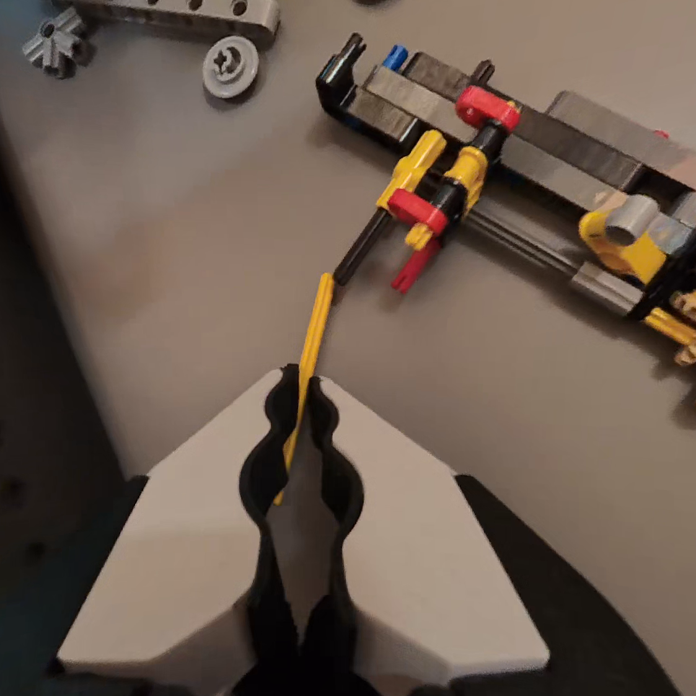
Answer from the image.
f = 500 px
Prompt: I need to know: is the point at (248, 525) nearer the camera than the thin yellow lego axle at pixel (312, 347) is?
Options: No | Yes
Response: Yes

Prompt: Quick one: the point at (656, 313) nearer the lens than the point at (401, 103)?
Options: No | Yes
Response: Yes

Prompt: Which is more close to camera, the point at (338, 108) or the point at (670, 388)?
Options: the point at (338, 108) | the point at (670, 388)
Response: the point at (670, 388)

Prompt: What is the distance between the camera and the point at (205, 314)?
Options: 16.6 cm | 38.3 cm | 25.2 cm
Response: 16.6 cm

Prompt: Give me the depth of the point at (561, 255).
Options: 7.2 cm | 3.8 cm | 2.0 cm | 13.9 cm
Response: 13.9 cm

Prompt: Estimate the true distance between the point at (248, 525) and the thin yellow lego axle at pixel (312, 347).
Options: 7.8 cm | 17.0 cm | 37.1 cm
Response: 7.8 cm

